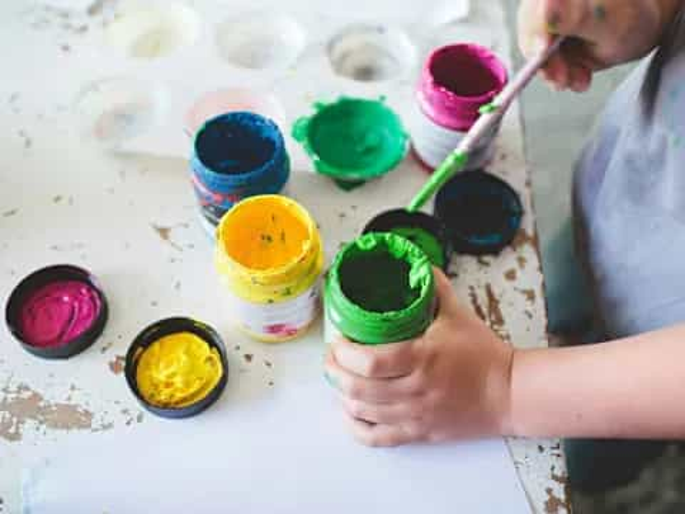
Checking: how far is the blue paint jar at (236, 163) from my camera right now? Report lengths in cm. 67.6
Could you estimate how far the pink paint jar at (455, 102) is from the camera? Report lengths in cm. 67.9
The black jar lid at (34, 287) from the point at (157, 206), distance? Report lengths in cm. 8.9
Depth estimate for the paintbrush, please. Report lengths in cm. 66.3
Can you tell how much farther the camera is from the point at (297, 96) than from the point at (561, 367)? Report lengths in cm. 12.9
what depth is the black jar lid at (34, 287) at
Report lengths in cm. 66.0
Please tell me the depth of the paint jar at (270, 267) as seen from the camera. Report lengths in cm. 63.2
